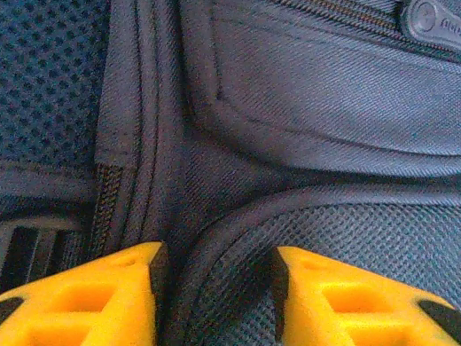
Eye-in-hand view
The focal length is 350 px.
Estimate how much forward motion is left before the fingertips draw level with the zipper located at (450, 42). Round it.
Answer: 6 centimeters
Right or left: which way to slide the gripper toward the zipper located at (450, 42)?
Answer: right
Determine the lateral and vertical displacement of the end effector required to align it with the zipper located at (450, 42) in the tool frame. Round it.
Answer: 8 centimeters to the right / 5 centimeters up
